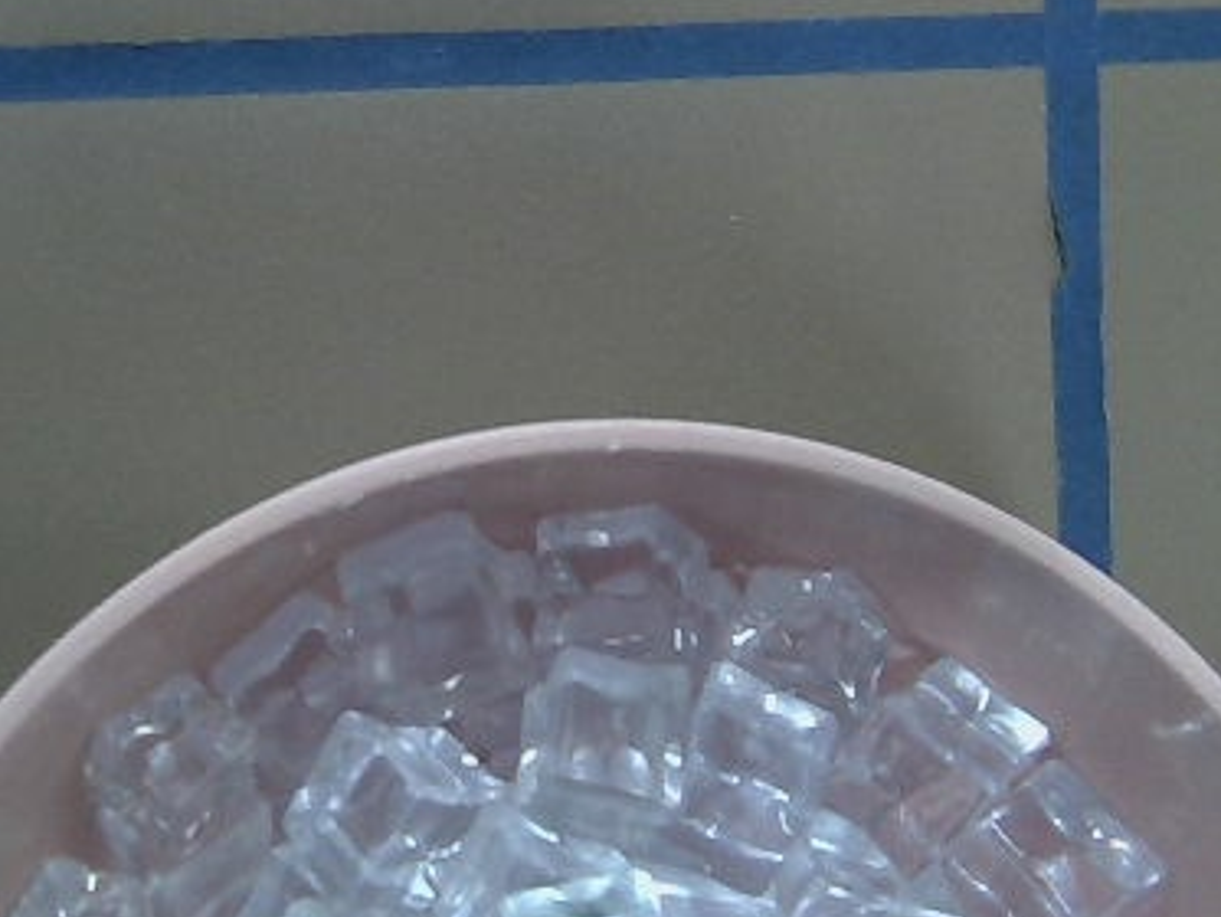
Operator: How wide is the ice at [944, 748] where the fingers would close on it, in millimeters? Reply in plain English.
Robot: Edge to edge, the ice at [944, 748] spans 28 millimeters.
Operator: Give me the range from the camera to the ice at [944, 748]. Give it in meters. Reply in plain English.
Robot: From the viewpoint of this photo, the ice at [944, 748] is 0.230 meters away.
